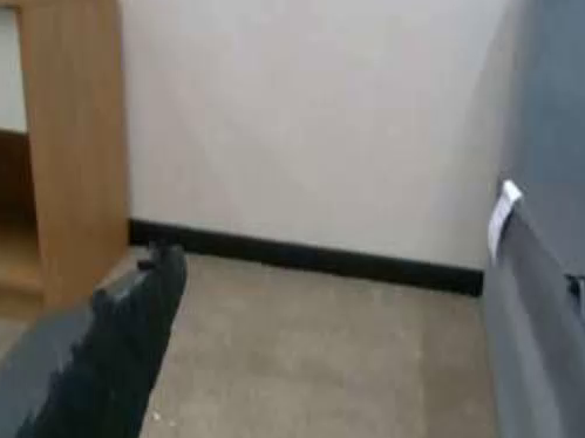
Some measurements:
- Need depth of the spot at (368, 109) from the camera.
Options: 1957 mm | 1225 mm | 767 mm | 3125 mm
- 1225 mm
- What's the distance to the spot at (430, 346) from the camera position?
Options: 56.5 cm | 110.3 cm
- 110.3 cm
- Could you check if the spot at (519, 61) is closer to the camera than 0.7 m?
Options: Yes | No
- No
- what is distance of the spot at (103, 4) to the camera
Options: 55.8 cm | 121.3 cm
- 121.3 cm
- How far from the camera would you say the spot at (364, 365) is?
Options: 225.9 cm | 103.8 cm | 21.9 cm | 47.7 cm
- 103.8 cm
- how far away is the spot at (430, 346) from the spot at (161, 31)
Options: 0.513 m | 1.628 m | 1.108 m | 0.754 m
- 0.754 m
